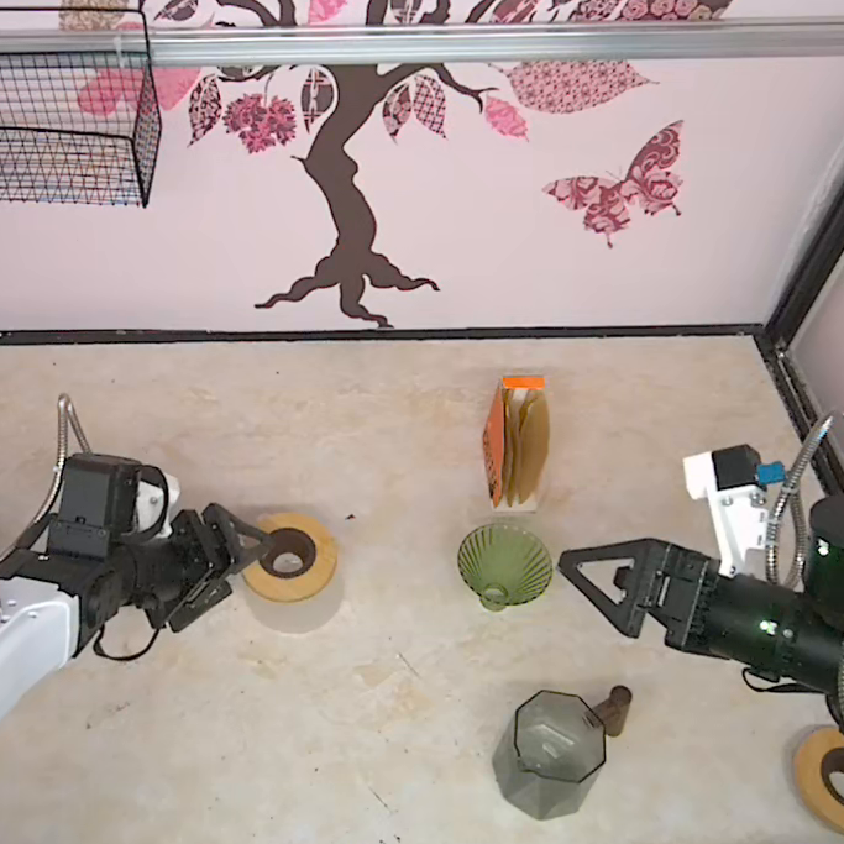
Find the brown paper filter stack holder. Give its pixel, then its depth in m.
(515, 434), 1.032 m
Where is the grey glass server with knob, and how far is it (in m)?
(552, 754), 0.917 m
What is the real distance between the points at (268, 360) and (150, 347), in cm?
16.5
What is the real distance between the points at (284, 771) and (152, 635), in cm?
21.9
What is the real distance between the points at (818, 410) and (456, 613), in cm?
62.5
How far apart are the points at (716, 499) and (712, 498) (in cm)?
0.3
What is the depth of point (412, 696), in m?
0.915
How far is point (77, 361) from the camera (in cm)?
120.8
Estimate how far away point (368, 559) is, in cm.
101.3
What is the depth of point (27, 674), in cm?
57.9
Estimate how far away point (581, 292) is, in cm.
123.0
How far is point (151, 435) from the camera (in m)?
1.126
